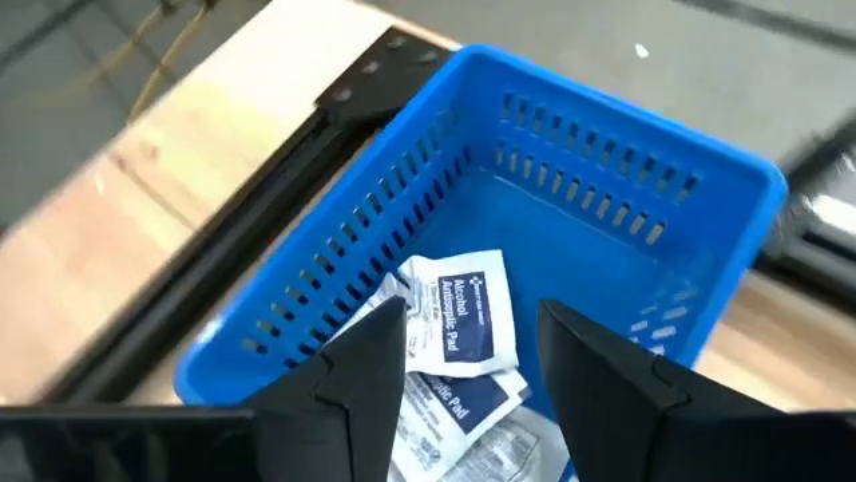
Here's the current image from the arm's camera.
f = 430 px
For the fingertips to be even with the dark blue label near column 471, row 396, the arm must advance 31 millimeters.
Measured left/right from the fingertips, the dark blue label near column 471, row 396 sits 4 millimeters right.
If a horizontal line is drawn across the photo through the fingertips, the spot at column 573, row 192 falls above it.
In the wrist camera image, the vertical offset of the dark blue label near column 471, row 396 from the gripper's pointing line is 49 millimeters down.
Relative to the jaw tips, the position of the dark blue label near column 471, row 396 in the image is lower.
